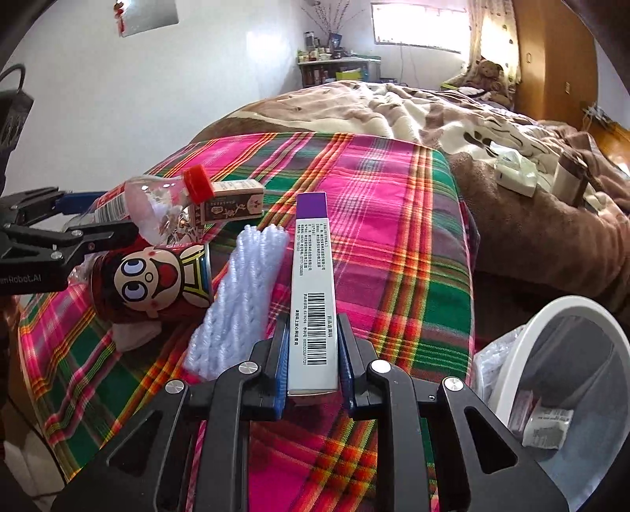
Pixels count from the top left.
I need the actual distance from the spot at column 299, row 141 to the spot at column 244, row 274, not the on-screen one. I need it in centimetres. Roughly 29.9 centimeters
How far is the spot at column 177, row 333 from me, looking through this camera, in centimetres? Roughly 15.3 centimeters
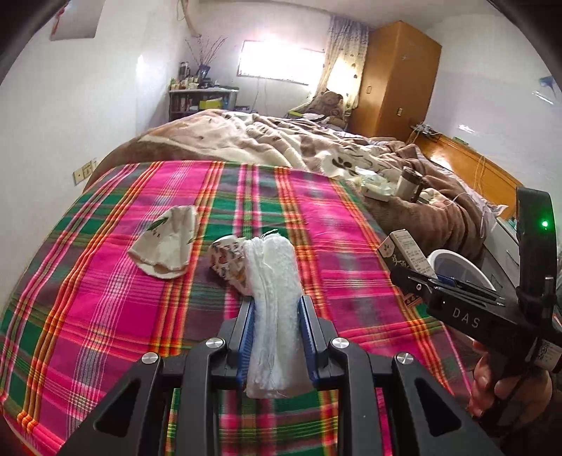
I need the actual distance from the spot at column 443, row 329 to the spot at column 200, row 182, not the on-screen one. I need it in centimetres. Roughly 45.8 centimeters
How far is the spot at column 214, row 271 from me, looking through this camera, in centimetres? Roughly 22.7 centimeters
